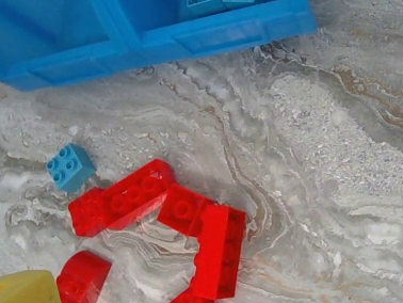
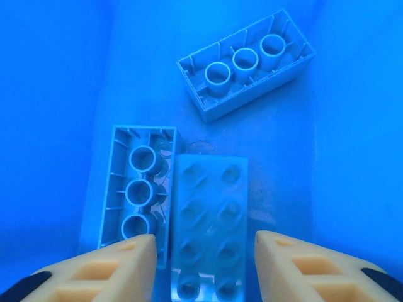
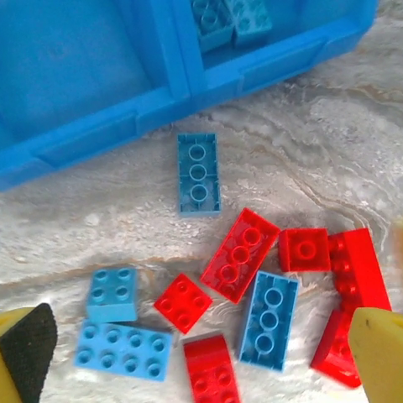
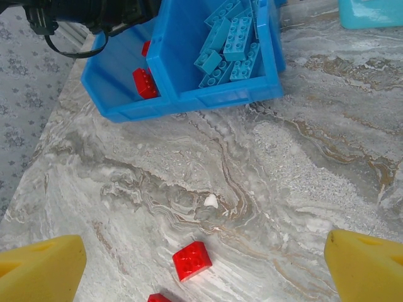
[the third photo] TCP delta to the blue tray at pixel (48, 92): left by 13.0 centimeters, up by 3.5 centimeters, forward by 22.4 centimeters
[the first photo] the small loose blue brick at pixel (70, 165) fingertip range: 33.0 centimeters
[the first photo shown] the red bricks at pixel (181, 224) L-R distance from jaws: left by 5.8 centimeters
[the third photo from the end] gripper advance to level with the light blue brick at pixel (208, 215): 0.8 centimeters
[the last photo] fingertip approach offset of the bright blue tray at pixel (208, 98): 26.9 centimeters
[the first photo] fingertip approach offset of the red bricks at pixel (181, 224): 18.8 centimeters
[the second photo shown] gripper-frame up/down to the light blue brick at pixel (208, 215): up by 0.7 centimeters
